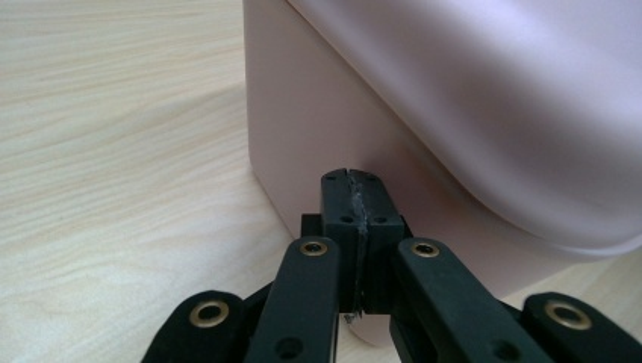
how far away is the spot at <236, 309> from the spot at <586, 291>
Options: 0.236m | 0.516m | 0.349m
0.236m
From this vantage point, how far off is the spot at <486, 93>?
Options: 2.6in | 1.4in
2.6in
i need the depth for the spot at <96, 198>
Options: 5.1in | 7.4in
7.4in
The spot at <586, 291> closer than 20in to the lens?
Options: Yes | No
Yes
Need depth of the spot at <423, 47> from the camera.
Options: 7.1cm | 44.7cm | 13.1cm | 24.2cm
7.1cm
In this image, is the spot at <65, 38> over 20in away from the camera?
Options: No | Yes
No
